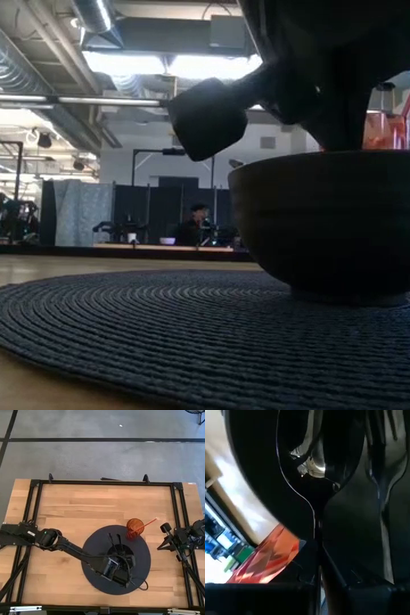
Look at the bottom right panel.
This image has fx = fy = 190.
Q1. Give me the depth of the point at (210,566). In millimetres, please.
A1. Approx. 3245 mm

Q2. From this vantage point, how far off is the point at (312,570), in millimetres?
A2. Approx. 66 mm

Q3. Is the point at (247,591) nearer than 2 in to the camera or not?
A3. Yes

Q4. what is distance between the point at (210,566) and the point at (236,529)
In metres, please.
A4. Approx. 3.212 m

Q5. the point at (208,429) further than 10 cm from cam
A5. Yes

